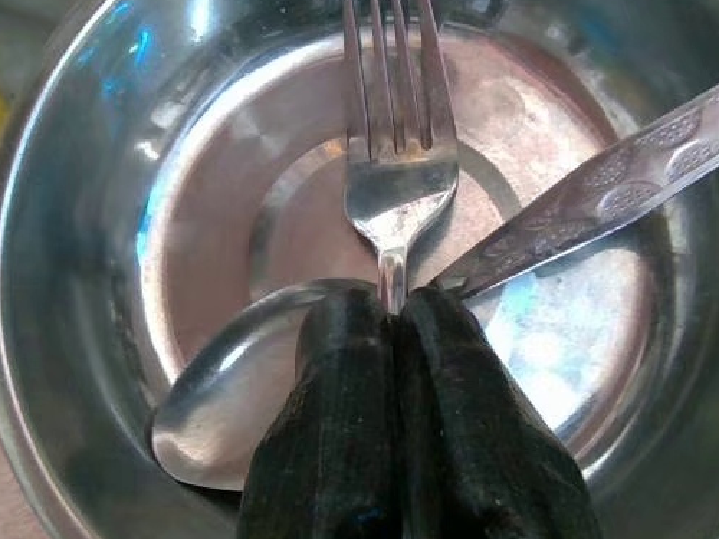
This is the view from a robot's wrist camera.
The distance between the lens and the spoon near <219, 414> is 12.1 cm.
Measured from the camera, the fork near <394, 148> is 13.6 cm away.
From the viewpoint of this photo, the point at <665, 181> is 11.1 cm away.
A string stretched from the fork near <394, 148> to the spoon near <219, 414> would measure 7.1 cm.
The point at <16, 157> lies at a distance from the point at <665, 181> of about 12.8 cm.
The camera is separated from the point at <429, 15> by 13.9 cm.
The picture puts the point at <16, 157> at a depth of 11.4 cm.
